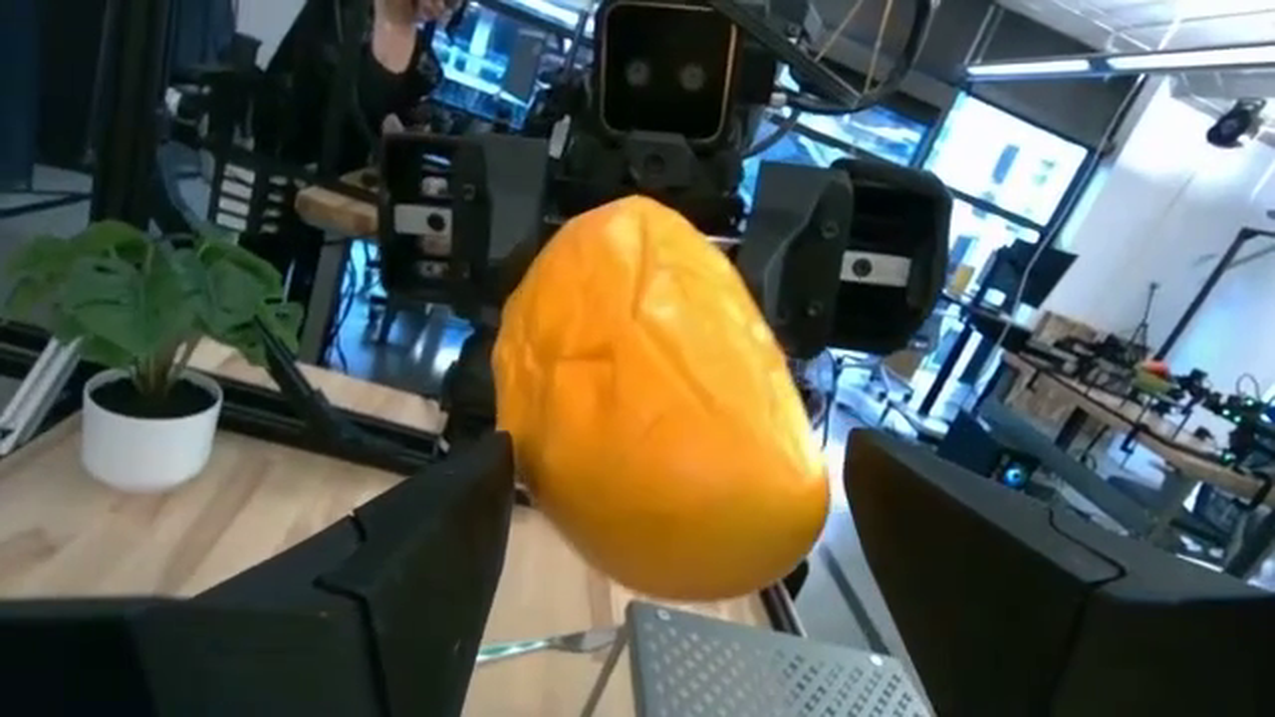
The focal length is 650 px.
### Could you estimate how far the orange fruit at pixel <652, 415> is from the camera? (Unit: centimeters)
9.1 cm.

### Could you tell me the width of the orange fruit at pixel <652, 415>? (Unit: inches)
1.8 in.

